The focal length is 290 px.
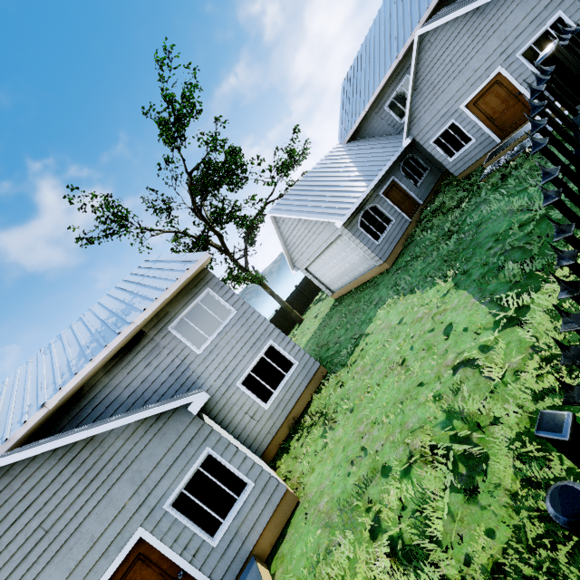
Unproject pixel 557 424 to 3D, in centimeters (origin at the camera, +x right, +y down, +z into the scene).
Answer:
(124, 62, 134)

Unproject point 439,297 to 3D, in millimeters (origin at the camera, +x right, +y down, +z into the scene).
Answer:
(4206, 216, 8133)

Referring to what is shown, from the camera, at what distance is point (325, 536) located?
5461mm

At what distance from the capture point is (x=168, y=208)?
21094 millimetres

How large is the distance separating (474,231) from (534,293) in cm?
453

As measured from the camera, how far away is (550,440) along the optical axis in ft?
4.54

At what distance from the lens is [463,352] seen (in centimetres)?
585

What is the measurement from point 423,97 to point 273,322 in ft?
60.6

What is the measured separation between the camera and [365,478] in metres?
5.50

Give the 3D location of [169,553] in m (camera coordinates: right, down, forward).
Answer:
(-2.40, 5.26, 5.79)

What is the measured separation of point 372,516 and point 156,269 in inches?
447

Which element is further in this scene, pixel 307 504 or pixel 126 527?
pixel 307 504

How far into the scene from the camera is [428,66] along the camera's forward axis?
1167 centimetres

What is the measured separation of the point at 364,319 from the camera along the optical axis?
1198 centimetres

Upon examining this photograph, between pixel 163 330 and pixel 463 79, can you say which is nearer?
pixel 163 330

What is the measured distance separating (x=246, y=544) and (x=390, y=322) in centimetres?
706

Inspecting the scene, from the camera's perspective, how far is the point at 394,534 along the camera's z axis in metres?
4.52

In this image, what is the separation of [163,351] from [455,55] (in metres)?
15.1

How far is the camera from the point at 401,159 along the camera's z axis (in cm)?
1647

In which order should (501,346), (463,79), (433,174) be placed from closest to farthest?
(501,346), (463,79), (433,174)

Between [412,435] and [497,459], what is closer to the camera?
[497,459]

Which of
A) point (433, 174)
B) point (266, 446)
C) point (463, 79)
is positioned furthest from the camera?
point (433, 174)

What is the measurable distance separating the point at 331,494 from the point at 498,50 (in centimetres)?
1484
